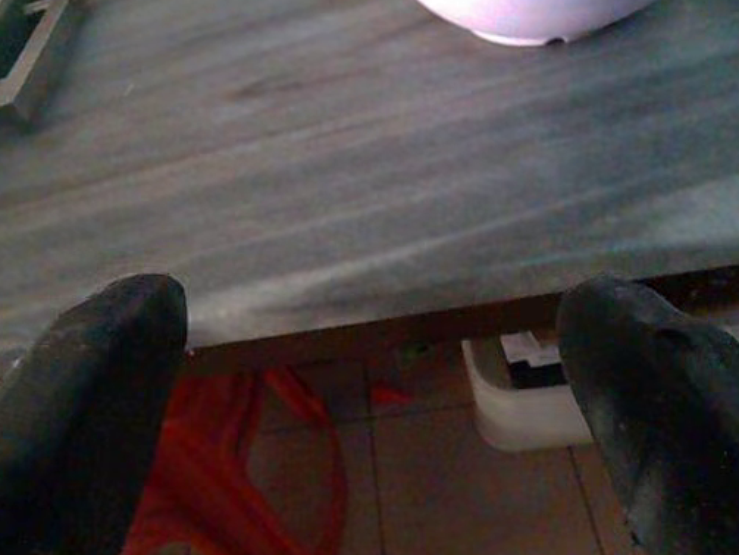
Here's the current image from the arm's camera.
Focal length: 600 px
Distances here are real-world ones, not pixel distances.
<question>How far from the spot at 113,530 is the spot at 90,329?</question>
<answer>2.4 cm</answer>
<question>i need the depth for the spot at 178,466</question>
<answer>44.8 cm</answer>
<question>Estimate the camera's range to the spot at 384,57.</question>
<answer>23.5 cm</answer>
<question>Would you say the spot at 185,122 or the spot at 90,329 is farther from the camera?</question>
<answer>The spot at 185,122</answer>
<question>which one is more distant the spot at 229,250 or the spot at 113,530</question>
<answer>The spot at 229,250</answer>
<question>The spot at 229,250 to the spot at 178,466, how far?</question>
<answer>32.3 cm</answer>
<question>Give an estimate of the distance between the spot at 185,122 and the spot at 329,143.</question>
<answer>6.3 cm</answer>
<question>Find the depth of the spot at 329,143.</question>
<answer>20.6 cm</answer>
